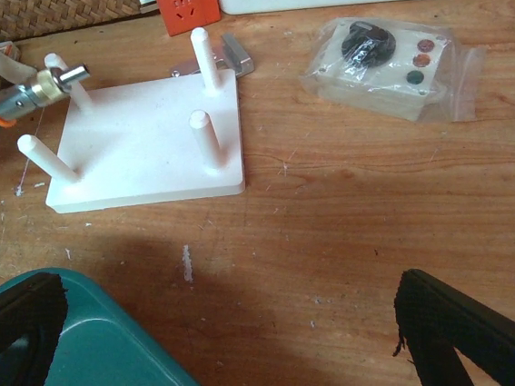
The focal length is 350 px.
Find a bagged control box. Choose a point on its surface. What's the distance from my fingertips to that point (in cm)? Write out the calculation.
Where the fingertips would meet: pixel (230, 287), depth ≈ 9.6 cm
Bagged control box: pixel (388, 68), depth ≈ 25.6 cm
Ahead = object depth − fingertip depth = 25.6 − 9.6 = 16.0 cm
Right of the fingertips ≈ 11.7 cm
Down from the fingertips ≈ -10.4 cm
Straight-line distance = √(ahead² + right² + down²) = √(16.0² + 11.7² + (-10.4)²) = 22.4 cm
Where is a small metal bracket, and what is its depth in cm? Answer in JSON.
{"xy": [231, 53], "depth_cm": 32.8}
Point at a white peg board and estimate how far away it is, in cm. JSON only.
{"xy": [153, 141], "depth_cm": 29.3}
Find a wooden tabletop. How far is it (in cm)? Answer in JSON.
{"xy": [348, 194], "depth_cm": 25.8}
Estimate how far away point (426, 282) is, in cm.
8.1
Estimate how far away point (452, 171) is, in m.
0.25
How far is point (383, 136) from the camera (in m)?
0.28
